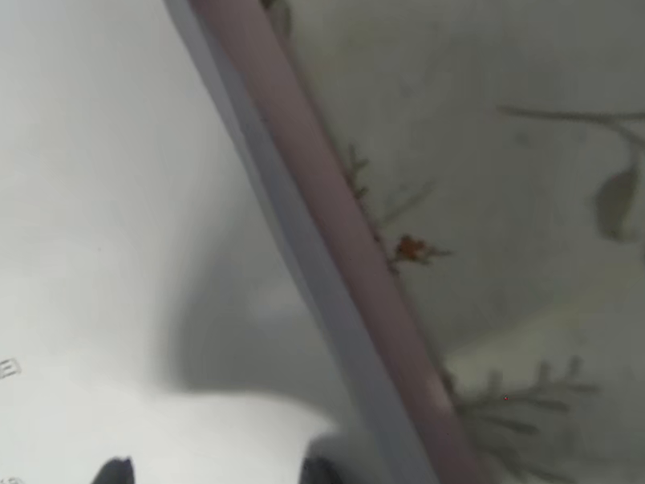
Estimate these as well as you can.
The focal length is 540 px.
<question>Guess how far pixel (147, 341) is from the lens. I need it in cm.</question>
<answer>about 10.3 centimeters</answer>
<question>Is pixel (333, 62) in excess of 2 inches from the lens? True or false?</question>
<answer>true</answer>
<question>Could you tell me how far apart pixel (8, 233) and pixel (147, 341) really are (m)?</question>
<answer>about 0.034 meters</answer>
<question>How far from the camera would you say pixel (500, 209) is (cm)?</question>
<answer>about 8.3 centimeters</answer>
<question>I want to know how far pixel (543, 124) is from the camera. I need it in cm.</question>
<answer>about 7.8 centimeters</answer>
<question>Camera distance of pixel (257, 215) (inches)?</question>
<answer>about 3.5 inches</answer>
